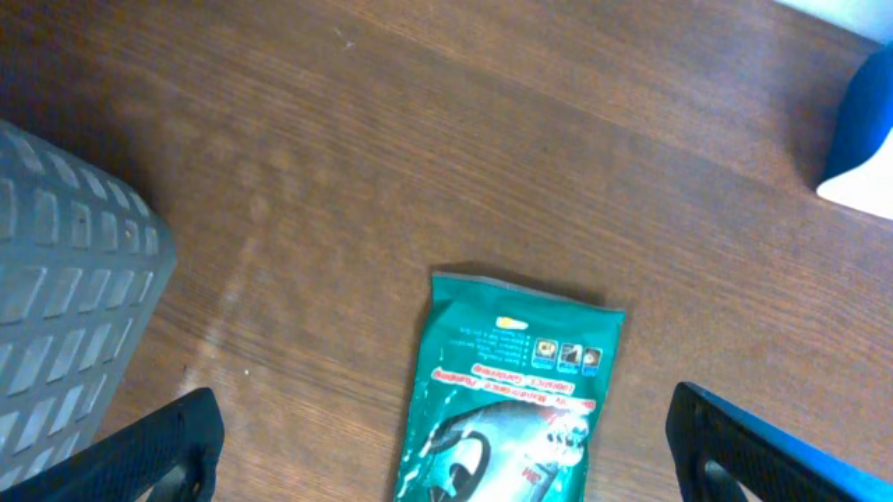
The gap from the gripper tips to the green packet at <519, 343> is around 0.226 m.
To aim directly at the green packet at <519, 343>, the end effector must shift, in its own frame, down.
